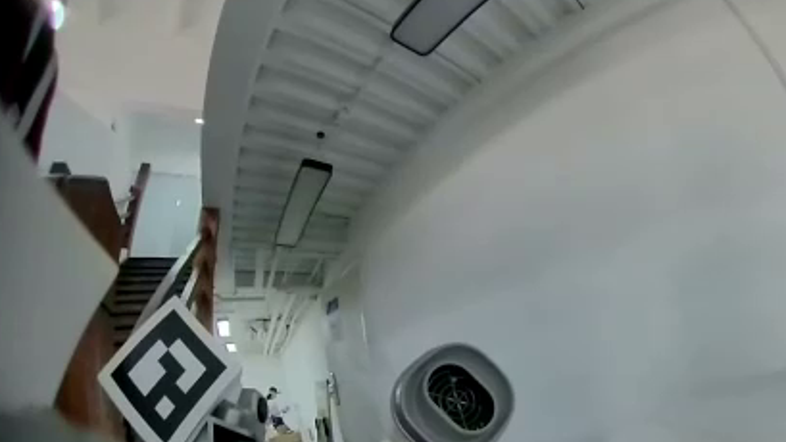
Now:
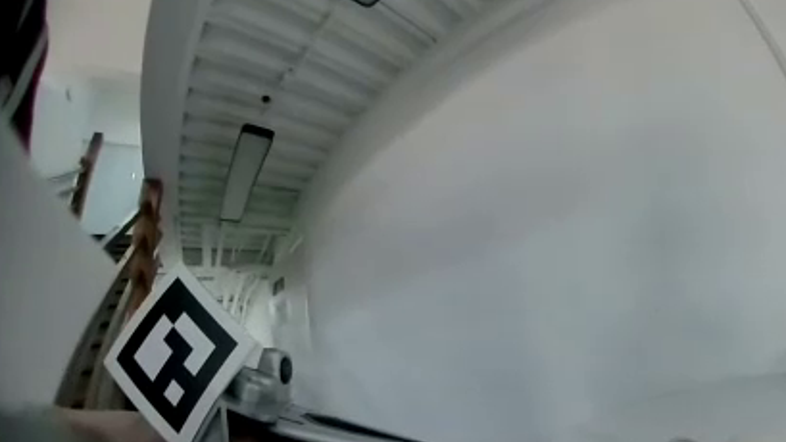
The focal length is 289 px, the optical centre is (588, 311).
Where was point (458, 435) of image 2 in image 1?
[516, 436]
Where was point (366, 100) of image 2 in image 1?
[414, 136]
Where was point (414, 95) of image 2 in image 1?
[462, 131]
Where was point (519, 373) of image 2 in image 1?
[576, 379]
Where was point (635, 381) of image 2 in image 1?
[679, 381]
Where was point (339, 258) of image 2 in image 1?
[395, 279]
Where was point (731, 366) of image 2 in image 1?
[760, 365]
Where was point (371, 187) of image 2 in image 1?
[426, 215]
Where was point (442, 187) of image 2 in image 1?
[499, 217]
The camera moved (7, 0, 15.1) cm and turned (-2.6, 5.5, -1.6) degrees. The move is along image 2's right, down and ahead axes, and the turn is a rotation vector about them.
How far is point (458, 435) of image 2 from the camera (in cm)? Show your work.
Match in image 1: (516, 436)
Lens distortion: too large to triangulate
Depth by eye ≈ 105.9 cm
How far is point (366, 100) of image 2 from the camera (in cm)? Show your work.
Match in image 1: (414, 136)
Lens distortion: too large to triangulate
Depth by eye ≈ 132.4 cm
